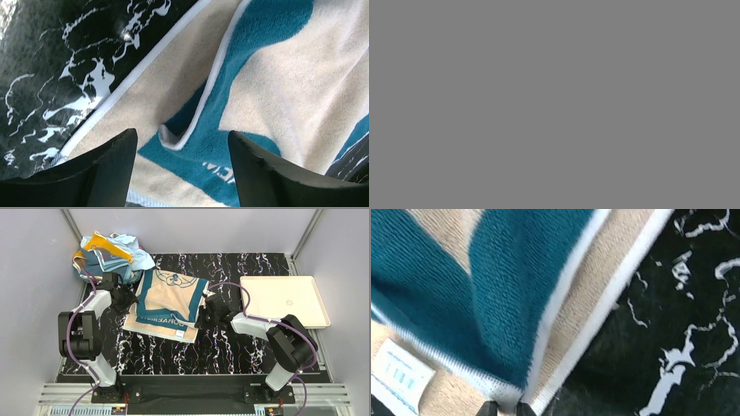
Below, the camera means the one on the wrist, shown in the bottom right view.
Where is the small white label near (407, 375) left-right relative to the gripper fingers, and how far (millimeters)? 54 mm left
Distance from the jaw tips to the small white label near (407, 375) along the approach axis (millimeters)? ~41 mm
